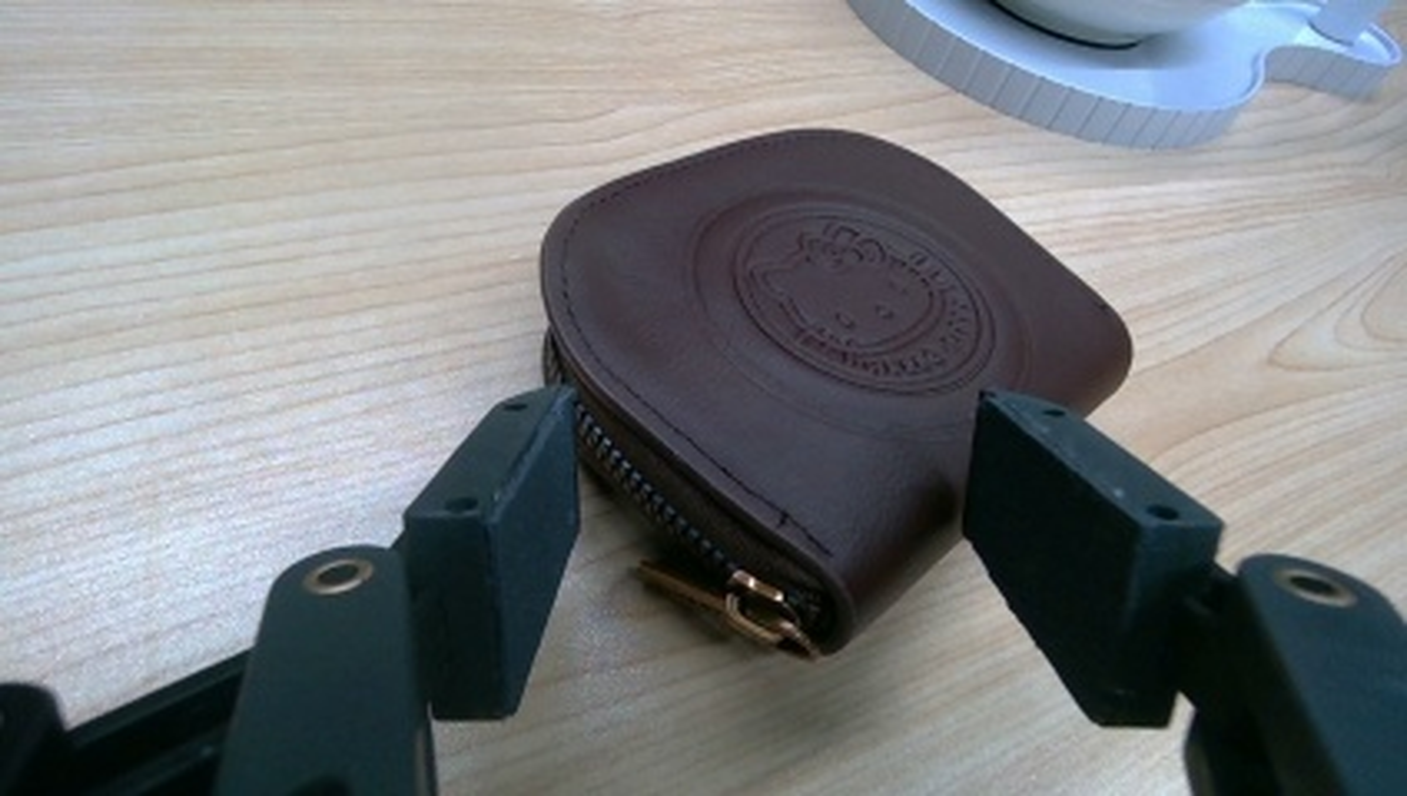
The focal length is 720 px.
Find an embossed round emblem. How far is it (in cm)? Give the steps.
Location: (857, 296)
Edge pixels: (738, 252), (990, 346)
Size in the image = √((990 − 738)² + (346 − 252)²) = 269 px
Physical size ≈ 4.9 cm
Depth = focal length × physical size ÷ size in the image = 720 × 4.9 ÷ 269 = 13.1 cm
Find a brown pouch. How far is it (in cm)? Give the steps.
Location: (798, 293)
Edge pixels: (625, 180), (956, 524)
Size in the image = √((956 − 625)² + (524 − 180)²) = 477 px
Physical size ≈ 8.3 cm
Depth = focal length × physical size ÷ size in the image = 720 × 8.3 ÷ 477 = 12.5 cm
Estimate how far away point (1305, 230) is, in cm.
23.8
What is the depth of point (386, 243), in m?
0.154
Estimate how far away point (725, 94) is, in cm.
21.4
